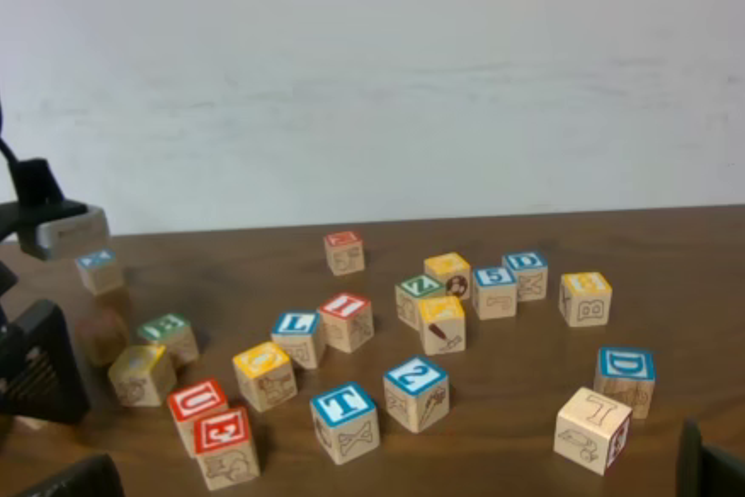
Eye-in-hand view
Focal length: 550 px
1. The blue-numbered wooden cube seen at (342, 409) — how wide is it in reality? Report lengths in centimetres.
3.8 centimetres
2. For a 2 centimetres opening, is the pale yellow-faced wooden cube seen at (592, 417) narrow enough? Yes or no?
no
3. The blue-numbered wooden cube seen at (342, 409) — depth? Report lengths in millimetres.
317 millimetres
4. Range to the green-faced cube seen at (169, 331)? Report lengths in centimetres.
40.6 centimetres
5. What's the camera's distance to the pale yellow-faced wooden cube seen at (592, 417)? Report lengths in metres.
0.298 metres
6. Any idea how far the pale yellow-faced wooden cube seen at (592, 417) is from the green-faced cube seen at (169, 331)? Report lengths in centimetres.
29.7 centimetres
